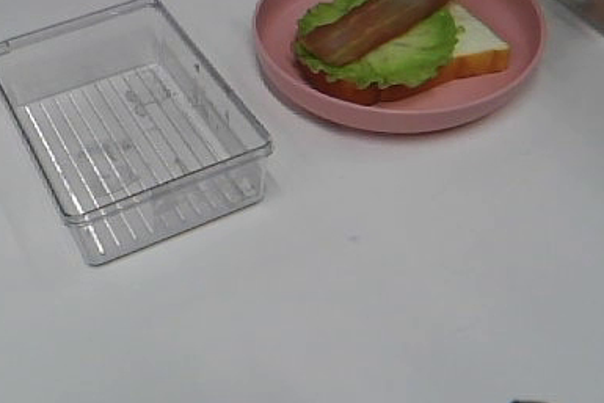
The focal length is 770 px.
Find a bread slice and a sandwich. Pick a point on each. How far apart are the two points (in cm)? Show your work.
Bread slice: pixel (479, 52), depth ≈ 54.6 cm
Sandwich: pixel (392, 41), depth ≈ 55.1 cm
Gap across the image ≈ 6.0 cm
Depth gap = 55.1 − 54.6 = 0.5 cm
Straight-line distance = √(gap across the image² + depth gap²) = √(6.0² + 0.5²) = 6.0 cm
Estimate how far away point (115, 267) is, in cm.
46.7
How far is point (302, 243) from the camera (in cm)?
47.2
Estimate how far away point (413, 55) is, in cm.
54.2
